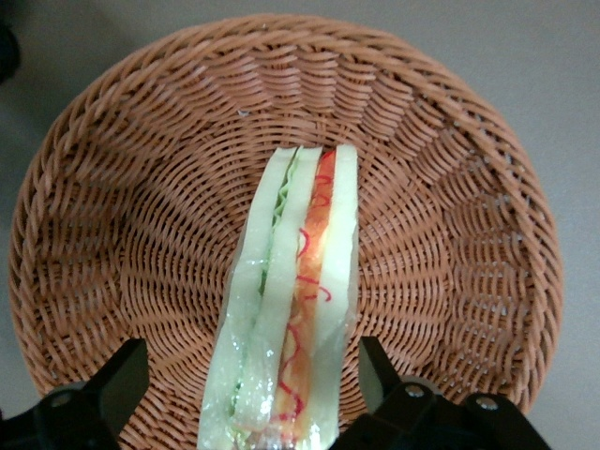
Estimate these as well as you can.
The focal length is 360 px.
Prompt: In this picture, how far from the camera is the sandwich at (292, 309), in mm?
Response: ~144 mm

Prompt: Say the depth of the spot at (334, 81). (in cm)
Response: ~18.5 cm

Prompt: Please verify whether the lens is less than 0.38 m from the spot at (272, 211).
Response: yes

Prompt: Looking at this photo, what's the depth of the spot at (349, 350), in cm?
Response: ~23.7 cm

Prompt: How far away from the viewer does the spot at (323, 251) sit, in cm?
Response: ~15.9 cm

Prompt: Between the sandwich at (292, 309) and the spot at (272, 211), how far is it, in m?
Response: ~0.051 m

